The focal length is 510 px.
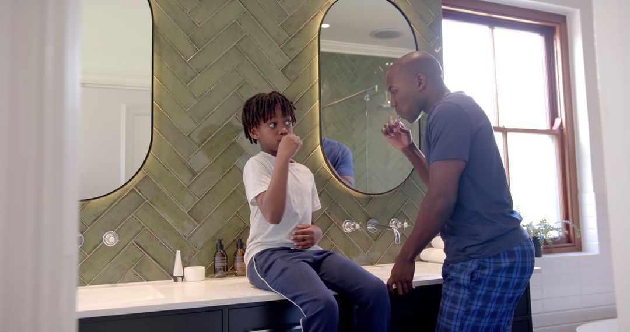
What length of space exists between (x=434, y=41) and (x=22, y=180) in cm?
272

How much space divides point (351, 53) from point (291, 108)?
0.64m

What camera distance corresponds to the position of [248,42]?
2.34m

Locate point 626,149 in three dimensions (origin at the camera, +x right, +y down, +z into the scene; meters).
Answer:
(0.25, -0.01, 0.41)

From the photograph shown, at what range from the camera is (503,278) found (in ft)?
5.13

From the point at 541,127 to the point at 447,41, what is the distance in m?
0.91

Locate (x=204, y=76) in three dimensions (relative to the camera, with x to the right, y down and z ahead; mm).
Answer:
(-488, -398, 2236)

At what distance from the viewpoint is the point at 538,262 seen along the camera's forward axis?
2979mm

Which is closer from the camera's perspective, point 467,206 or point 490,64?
point 467,206

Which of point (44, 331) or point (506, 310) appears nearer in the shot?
point (44, 331)

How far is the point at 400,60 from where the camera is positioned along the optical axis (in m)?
1.93

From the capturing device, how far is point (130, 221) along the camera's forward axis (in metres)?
2.06

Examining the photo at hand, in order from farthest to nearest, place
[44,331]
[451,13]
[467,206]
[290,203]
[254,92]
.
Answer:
[451,13]
[254,92]
[290,203]
[467,206]
[44,331]

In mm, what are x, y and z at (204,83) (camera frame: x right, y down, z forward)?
(-487, -366, 2232)

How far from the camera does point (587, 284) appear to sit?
10.3 ft

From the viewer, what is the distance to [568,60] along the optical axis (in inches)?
134

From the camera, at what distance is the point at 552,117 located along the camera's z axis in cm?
342

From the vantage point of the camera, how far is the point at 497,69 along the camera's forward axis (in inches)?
130

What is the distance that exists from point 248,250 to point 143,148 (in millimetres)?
632

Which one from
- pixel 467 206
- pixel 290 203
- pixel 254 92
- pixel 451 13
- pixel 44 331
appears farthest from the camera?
pixel 451 13

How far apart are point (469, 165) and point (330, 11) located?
128 cm

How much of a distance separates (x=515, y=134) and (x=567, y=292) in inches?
40.1
